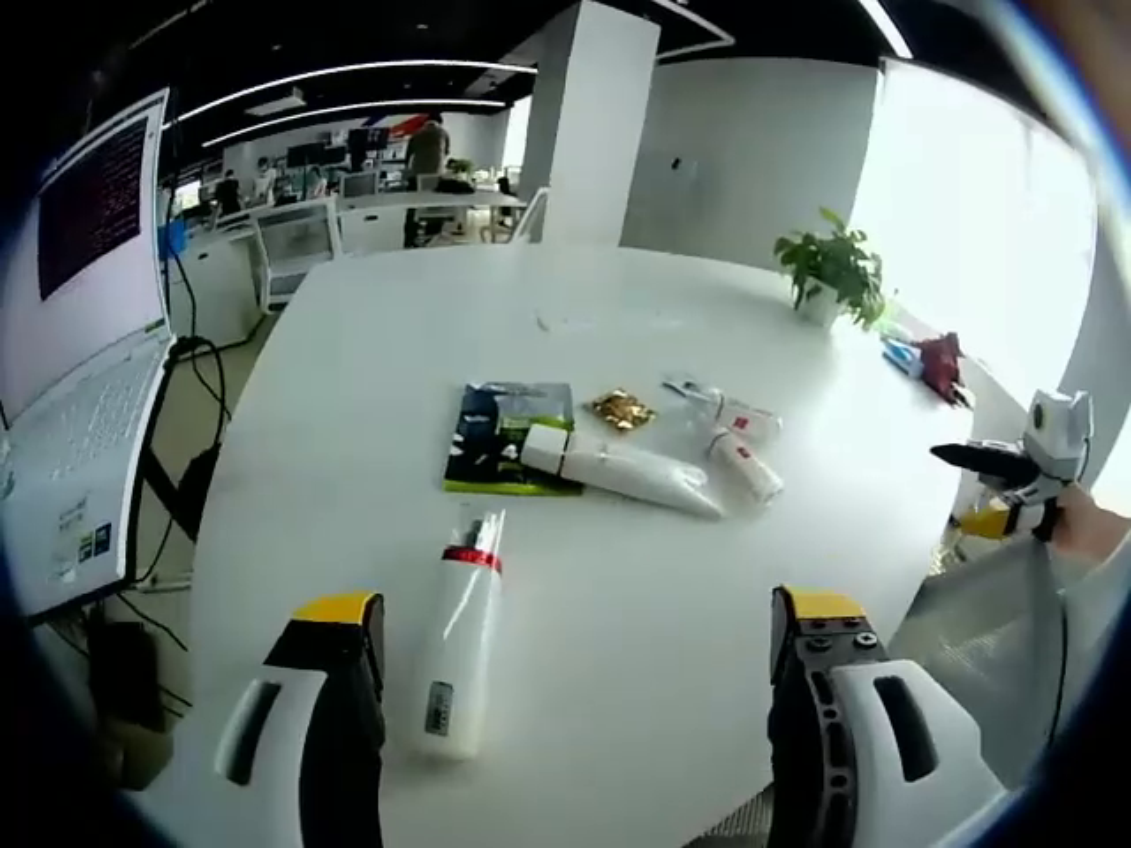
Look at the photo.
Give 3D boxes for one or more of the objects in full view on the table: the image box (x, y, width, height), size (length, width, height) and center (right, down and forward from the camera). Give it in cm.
white tube: [520, 424, 205, 94]; [17.6, 3.5, 3.0]; [5.2, 4.4, 31.5] cm

